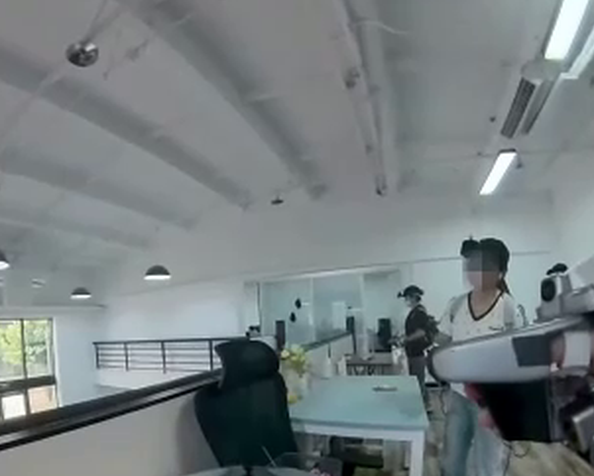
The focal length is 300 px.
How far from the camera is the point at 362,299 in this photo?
5442 millimetres

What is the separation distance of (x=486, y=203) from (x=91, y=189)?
673.1 centimetres

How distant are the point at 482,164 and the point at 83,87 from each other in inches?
216.66

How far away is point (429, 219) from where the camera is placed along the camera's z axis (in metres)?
5.354

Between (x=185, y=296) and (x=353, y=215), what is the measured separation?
12.594ft

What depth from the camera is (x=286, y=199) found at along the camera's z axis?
6.160 m

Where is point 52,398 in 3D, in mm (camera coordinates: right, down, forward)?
(-5726, 3412, 4773)

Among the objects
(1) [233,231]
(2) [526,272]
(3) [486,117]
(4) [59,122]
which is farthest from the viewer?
(1) [233,231]

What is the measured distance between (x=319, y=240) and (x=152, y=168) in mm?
3215

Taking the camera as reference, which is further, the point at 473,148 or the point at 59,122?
the point at 473,148

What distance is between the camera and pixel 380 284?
17.767 feet

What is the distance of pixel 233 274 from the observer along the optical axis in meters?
6.033

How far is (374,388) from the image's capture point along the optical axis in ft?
5.842

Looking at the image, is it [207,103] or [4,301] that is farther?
[4,301]

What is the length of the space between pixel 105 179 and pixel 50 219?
1.634 metres

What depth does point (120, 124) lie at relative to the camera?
3.440 meters

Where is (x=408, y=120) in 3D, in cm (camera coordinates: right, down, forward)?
(139.2, -150.7, 380.3)

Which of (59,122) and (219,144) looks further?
(219,144)

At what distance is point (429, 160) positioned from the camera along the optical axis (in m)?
4.705

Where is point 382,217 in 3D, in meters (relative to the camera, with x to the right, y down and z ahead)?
(1.567, -0.410, 5.611)

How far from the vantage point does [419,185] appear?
5.556 m

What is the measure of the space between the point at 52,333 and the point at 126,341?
180.8 centimetres

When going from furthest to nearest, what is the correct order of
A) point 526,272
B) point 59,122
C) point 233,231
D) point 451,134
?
point 233,231 > point 526,272 > point 451,134 > point 59,122
